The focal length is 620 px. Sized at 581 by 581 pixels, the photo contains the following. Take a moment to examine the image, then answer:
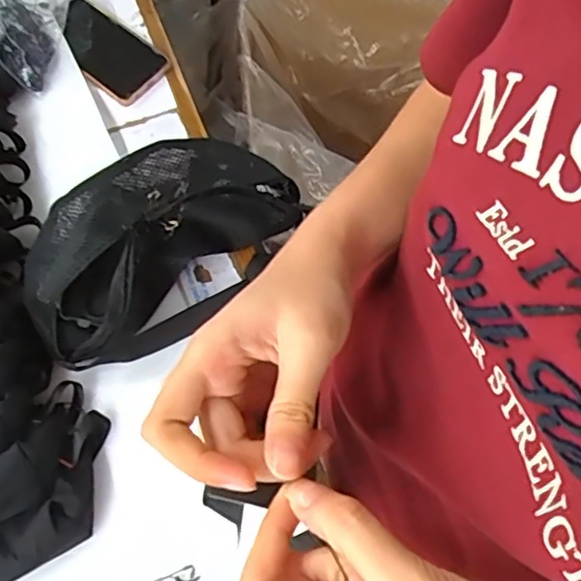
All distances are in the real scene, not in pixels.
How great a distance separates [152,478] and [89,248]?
0.657 ft

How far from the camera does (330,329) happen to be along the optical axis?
0.870ft

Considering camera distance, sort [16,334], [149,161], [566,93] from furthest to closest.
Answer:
[149,161], [16,334], [566,93]

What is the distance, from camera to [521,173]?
21.1 centimetres

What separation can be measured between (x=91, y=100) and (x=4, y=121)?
10.9 centimetres

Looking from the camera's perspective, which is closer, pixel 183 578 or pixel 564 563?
pixel 564 563

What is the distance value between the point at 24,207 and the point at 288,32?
2.004 feet

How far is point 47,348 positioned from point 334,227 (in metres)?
0.339

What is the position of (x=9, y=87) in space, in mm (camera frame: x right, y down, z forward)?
(-302, -219, 639)

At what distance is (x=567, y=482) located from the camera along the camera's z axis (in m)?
0.224

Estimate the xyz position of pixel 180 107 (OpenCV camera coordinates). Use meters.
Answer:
(-0.121, -0.200, 0.664)

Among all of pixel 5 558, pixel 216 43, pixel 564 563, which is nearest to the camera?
pixel 564 563

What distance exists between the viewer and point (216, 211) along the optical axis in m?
0.540

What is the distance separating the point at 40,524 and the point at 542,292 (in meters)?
0.411

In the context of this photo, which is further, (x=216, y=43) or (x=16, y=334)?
(x=216, y=43)

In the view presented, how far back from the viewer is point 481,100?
0.230m

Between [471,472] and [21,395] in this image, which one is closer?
[471,472]

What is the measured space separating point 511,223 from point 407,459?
5.49 inches

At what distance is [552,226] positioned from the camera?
0.205 meters

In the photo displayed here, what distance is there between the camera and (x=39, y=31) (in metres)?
0.654

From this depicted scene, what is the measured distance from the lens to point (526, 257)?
0.213 meters

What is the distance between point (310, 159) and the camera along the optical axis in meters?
0.806

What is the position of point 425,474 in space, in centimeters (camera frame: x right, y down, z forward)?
(6.1, 8.5, 29.4)
